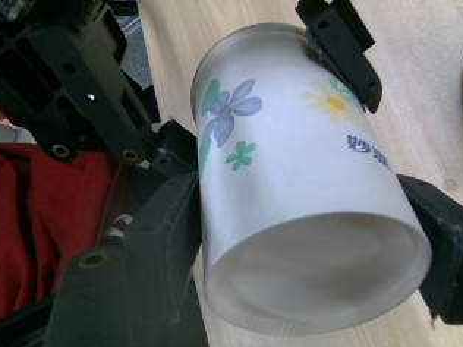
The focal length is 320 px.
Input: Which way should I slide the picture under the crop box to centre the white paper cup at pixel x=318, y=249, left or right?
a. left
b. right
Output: a
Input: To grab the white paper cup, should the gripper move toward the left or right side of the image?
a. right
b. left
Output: a
